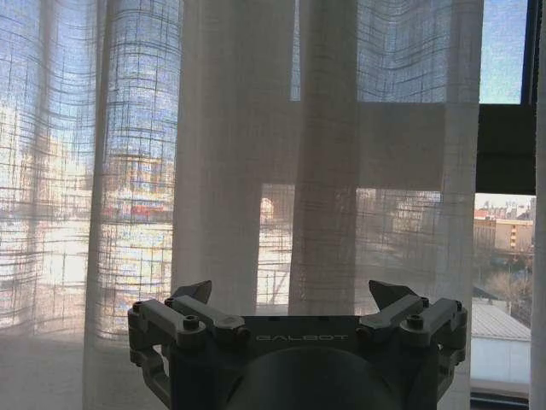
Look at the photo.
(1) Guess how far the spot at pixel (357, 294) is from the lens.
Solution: approx. 441 millimeters
